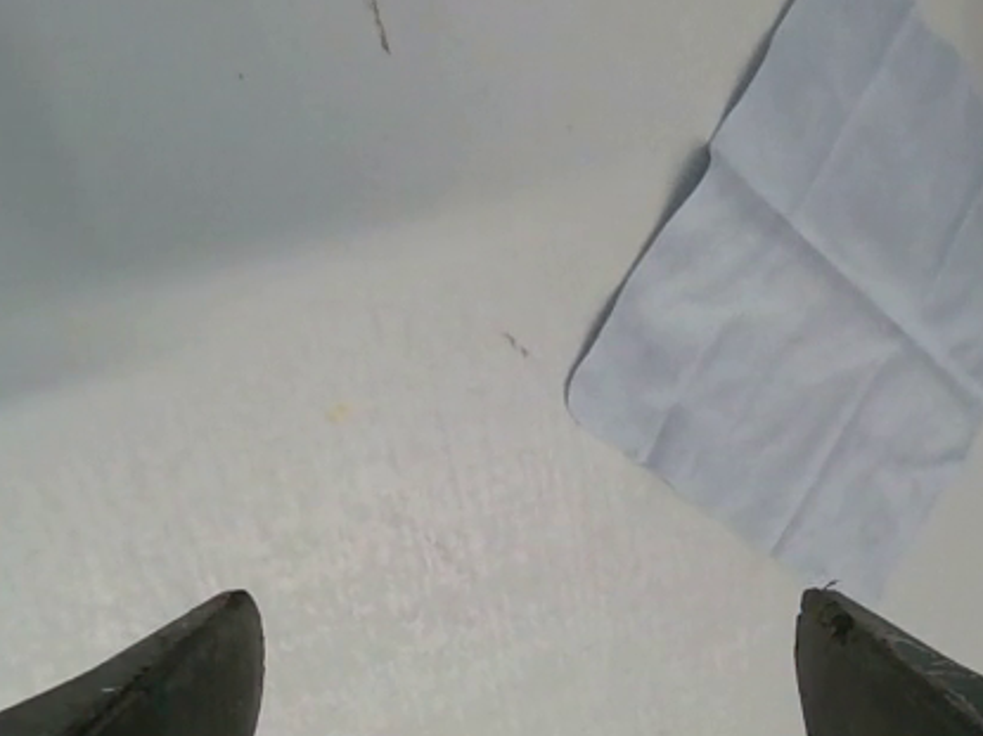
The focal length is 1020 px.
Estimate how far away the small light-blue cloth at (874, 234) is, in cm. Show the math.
Real size ≈ 13.4 cm
Opposite edges: (695, 502), (973, 87)
Size in the image = √((973 − 695)² + (502 − 87)²) = 500 px
Distance = focal length × real size / size in the image = 1020 × 13.4 / 500 = 27.3 cm
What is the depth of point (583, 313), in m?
0.232
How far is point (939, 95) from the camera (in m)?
0.265
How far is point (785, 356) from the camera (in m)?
0.266
